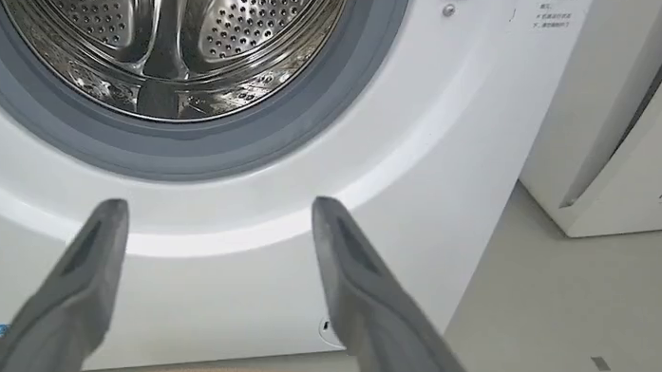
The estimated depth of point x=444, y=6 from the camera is 37.6 centimetres.
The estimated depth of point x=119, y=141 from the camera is 39.4 centimetres.
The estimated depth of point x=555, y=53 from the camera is 40.5 centimetres.
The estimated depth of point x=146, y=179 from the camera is 40.9 centimetres.
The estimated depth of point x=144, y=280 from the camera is 46.1 centimetres.
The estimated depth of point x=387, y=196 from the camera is 46.1 centimetres.
